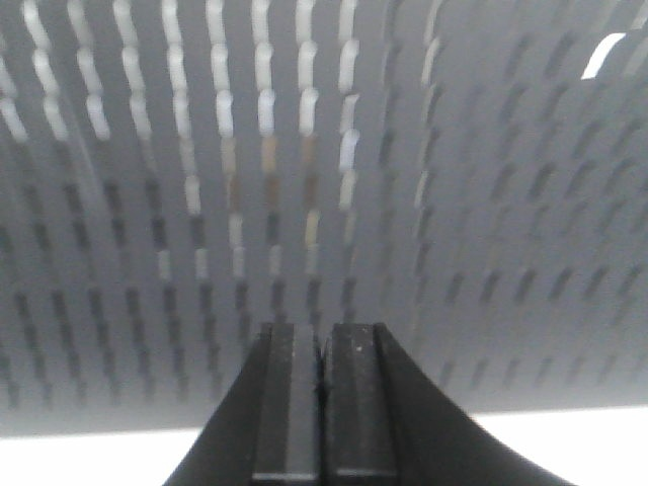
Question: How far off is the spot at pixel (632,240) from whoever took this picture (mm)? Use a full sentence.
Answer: The spot at pixel (632,240) is at a depth of 226 millimetres.

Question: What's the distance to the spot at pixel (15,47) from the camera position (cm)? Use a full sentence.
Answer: The estimated depth of the spot at pixel (15,47) from the camera is 18.4 centimetres.

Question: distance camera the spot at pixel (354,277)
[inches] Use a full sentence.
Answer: The distance between the lens and the spot at pixel (354,277) is 8.8 inches.

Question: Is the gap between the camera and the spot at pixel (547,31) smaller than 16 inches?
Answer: yes

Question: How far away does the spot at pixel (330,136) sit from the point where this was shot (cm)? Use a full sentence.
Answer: In this image, the depth of the spot at pixel (330,136) is roughly 20.0 centimetres.

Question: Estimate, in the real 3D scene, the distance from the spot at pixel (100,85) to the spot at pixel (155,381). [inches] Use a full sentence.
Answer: The real-world distance between the spot at pixel (100,85) and the spot at pixel (155,381) is approximately 5.3 inches.

